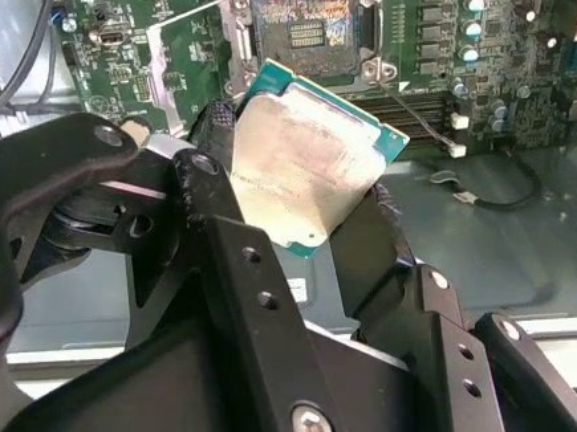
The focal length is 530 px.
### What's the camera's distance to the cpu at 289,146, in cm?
13.9 cm

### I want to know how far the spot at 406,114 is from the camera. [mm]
328 mm

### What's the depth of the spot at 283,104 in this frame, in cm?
13.2 cm

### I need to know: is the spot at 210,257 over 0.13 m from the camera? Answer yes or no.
no

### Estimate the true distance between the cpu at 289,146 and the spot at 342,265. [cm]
3.6 cm

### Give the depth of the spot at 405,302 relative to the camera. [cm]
11.5 cm

